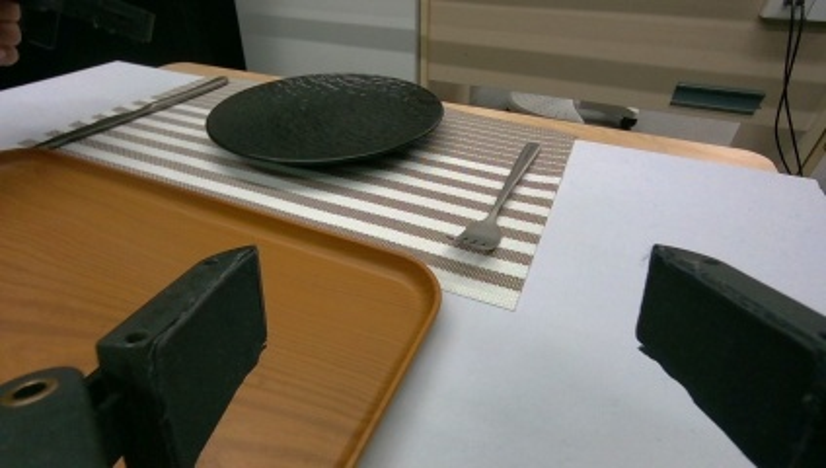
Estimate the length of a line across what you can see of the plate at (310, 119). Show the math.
Real size: about 19.9 cm
Edges: (207, 119), (439, 119)
Apparent size = 439 - 207 = 232 px
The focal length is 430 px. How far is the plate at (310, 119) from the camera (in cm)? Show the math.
Depth = focal length * real size / apparent size = 430 * 19.9 / 232 = 36.9 cm
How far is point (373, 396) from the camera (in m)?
0.17
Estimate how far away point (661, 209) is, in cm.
29.6
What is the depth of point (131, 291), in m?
0.22
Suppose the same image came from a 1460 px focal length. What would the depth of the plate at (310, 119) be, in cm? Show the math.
Depth = focal length * real size / apparent size = 1460 * 19.9 / 232 = 125.2 cm
